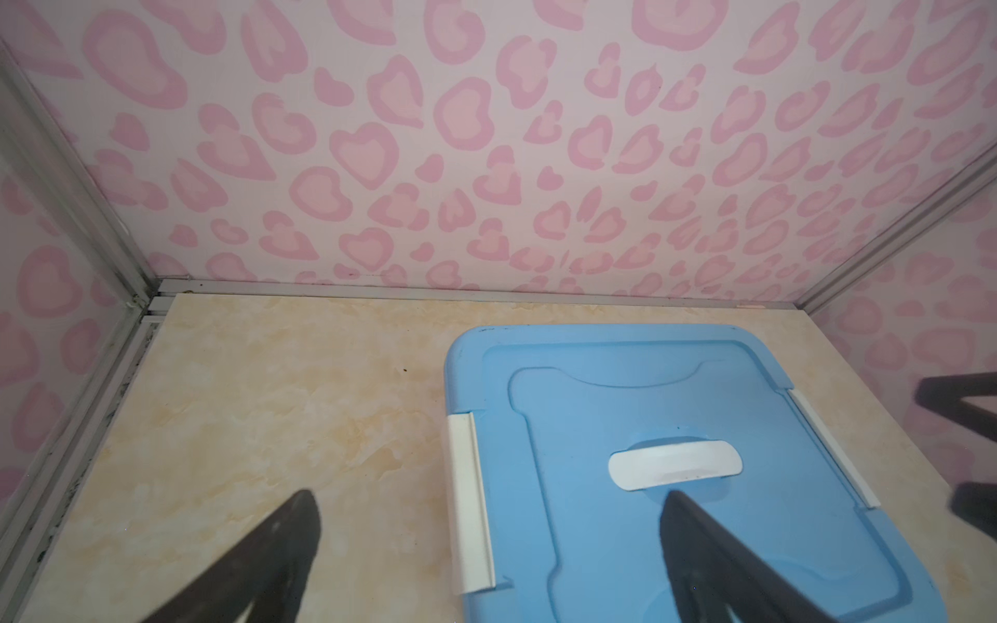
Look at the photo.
In the gripper's forward direction, the gap from the tips to the blue lid measures sixteen centimetres.
The side-to-side move that centers the gripper on the blue lid is seven centimetres to the right.
